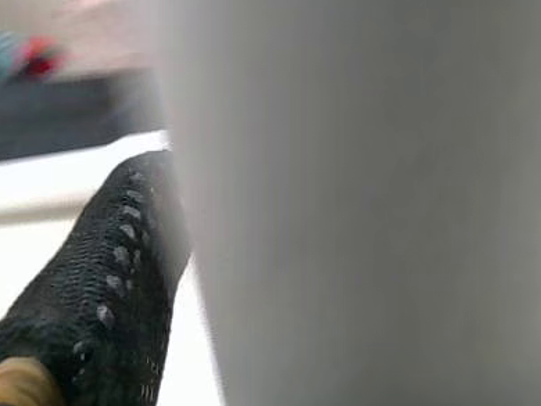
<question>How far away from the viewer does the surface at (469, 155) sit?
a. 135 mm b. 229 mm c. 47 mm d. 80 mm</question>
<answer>c</answer>
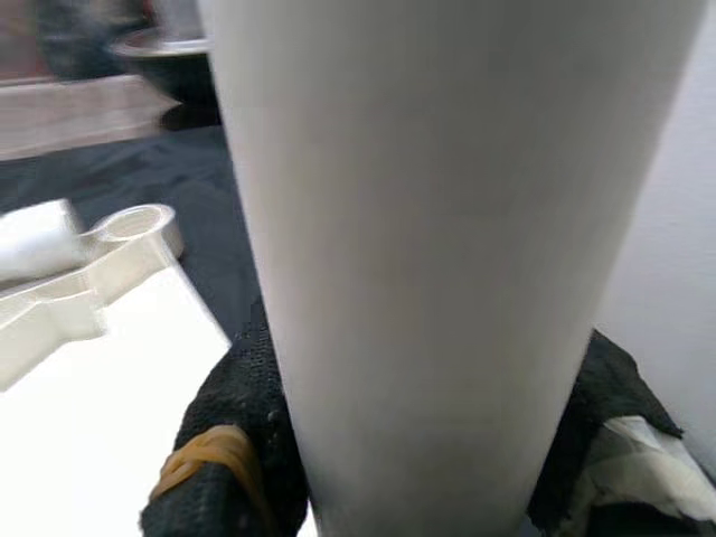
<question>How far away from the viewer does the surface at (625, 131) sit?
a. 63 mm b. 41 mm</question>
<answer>b</answer>
